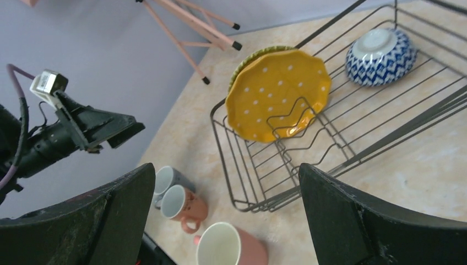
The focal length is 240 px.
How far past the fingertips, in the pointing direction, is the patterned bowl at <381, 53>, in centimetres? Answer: 27.7 centimetres.
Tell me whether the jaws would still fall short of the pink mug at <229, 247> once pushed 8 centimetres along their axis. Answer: No.
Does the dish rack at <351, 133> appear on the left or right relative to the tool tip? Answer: Right.
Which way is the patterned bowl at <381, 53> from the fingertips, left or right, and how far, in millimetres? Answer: Right: 254 millimetres.
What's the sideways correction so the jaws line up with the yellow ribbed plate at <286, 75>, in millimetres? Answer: Right: 94 millimetres.
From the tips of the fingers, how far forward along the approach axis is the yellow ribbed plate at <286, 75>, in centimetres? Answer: 25.7 centimetres.
